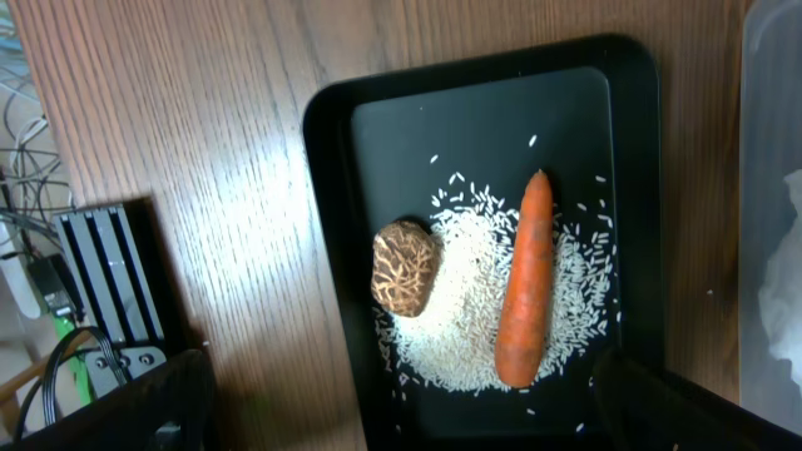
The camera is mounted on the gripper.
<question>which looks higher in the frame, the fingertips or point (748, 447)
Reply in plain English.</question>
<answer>In the frame, the fingertips appear higher than point (748, 447).</answer>
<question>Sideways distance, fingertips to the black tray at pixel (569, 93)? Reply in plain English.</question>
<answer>That's 97 millimeters to the right.</answer>
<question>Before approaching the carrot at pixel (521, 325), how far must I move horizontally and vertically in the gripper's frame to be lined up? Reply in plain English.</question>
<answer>Move 73 millimeters to the right and 91 millimeters down.</answer>
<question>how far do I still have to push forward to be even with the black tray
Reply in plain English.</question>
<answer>Around 177 millimeters forward.</answer>
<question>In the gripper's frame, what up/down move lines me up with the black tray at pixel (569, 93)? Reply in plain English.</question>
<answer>You'd move 38 millimeters up.</answer>
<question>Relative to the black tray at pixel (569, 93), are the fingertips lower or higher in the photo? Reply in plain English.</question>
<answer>In the photo, the fingertips appear lower than the black tray at pixel (569, 93).</answer>
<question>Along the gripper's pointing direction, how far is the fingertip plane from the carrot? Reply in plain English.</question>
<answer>About 127 millimeters along the axis.</answer>
